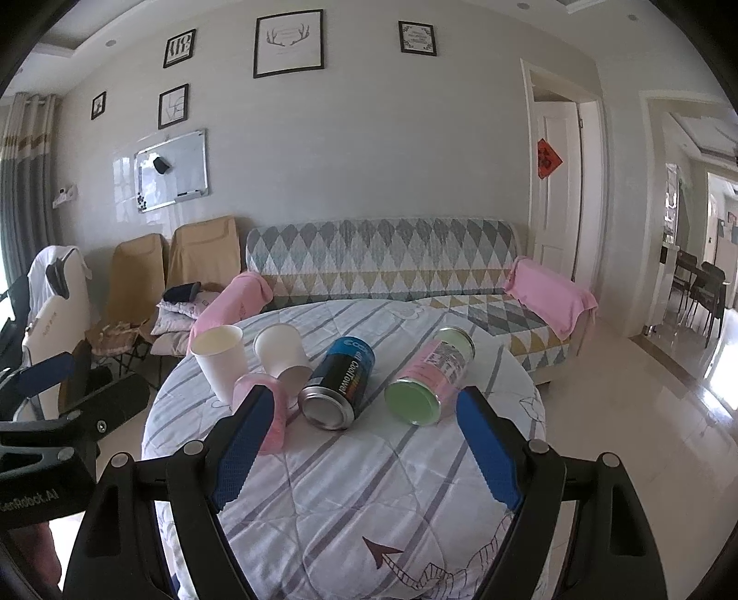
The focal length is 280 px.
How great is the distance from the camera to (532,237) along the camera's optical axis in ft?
5.798

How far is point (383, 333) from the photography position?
49.7 centimetres

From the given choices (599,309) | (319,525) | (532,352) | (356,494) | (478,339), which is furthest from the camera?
(599,309)

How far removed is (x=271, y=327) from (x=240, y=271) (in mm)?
1301

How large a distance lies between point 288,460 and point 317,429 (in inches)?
2.15

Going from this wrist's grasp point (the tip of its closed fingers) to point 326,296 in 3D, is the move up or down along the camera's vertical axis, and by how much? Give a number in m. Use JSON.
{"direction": "up", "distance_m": 0.145}

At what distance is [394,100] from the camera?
1.332 m

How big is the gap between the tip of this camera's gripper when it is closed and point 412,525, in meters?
0.158

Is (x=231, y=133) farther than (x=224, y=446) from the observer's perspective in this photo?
Yes

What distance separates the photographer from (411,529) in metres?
0.187

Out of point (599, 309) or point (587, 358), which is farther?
point (599, 309)

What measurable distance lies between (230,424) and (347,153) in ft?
5.492

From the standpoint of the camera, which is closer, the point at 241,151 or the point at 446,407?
the point at 446,407

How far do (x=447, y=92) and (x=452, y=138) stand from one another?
33.7 cm

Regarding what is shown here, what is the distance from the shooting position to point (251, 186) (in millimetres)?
1458

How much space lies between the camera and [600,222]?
1.759 meters

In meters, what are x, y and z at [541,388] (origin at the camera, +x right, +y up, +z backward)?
(0.975, -0.398, -1.312)

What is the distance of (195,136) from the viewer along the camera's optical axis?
1264 mm

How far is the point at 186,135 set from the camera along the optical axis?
4.095 ft

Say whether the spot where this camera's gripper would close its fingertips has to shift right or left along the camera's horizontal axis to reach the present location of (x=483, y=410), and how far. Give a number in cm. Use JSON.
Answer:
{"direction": "right", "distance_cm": 4.3}

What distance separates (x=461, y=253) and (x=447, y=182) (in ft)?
1.536

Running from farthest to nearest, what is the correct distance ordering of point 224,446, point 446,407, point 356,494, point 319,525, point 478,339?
point 478,339 > point 446,407 > point 356,494 > point 319,525 > point 224,446

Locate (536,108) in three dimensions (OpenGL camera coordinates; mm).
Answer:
(1240, 1499, -1356)

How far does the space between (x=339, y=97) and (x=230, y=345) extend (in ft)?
5.380

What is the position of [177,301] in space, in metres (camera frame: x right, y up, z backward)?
(-0.977, 0.077, -1.261)

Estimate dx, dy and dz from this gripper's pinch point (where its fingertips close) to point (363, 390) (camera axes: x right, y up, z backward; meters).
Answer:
(-0.002, -0.051, -0.198)

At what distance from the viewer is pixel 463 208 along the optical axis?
5.376ft
